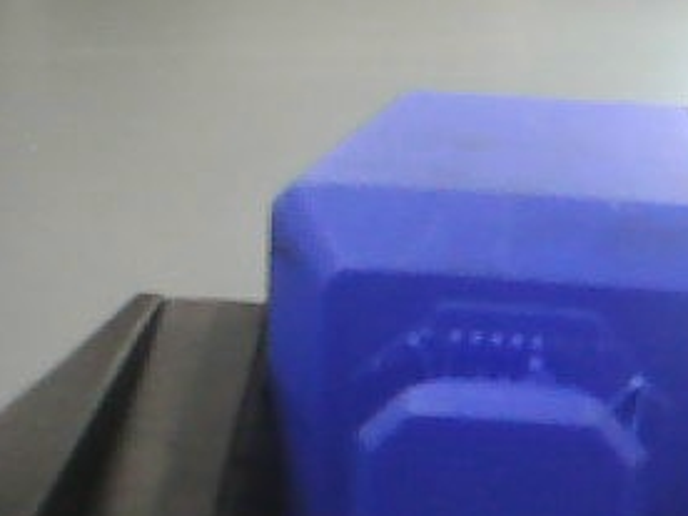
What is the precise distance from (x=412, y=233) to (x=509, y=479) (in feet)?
0.06

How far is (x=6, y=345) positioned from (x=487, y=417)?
1.92 metres

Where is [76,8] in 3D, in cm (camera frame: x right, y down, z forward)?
(-64.9, -60.9, 305.5)

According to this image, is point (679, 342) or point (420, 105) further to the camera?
point (420, 105)

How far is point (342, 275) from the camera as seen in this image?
0.298 feet

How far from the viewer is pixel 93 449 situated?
92 millimetres

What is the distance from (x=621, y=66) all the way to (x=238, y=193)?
93.5 cm

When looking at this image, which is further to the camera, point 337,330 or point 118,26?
point 118,26

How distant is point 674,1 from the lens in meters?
2.95

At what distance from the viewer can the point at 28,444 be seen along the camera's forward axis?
91 millimetres

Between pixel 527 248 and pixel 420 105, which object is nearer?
pixel 527 248

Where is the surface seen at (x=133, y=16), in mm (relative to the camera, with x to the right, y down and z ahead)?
(-506, -584, 3008)

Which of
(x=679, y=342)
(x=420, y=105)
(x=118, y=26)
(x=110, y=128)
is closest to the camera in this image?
(x=679, y=342)

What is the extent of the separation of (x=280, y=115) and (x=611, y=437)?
2.46 m

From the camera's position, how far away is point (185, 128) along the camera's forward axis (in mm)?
2501

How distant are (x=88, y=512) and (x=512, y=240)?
35 mm

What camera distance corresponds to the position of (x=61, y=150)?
244.3 cm

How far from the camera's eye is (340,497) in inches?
3.81

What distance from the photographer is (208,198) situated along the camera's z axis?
2.26 metres

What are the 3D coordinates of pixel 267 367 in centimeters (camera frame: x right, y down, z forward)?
(-0.6, 0.9, 10.0)

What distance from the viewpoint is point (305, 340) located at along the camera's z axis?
3.74 inches

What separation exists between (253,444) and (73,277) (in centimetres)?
202.4

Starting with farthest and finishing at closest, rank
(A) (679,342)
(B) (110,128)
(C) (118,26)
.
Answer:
(C) (118,26) → (B) (110,128) → (A) (679,342)
